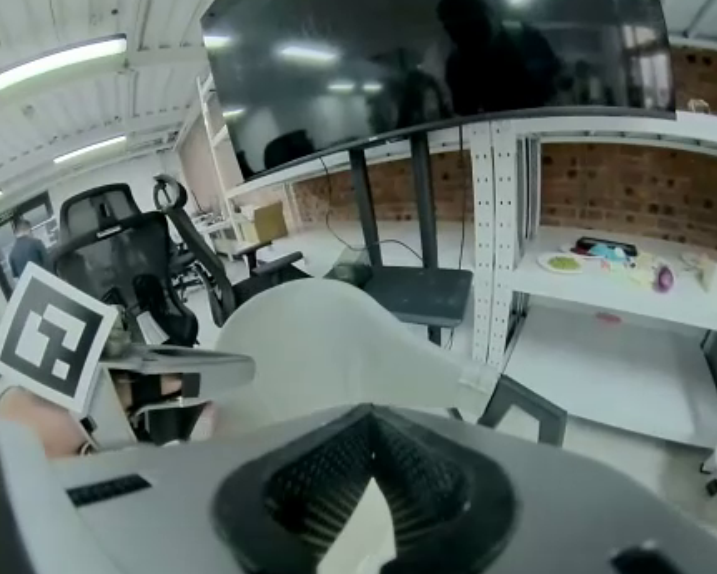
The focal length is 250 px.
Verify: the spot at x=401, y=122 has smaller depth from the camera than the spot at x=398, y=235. Yep
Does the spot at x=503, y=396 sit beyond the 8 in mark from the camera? Yep
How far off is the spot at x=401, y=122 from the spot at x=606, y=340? 45.8 in
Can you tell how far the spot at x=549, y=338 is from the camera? 35.5 in
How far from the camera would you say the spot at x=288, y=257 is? 44.1 in
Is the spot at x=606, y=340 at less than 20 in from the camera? Nope
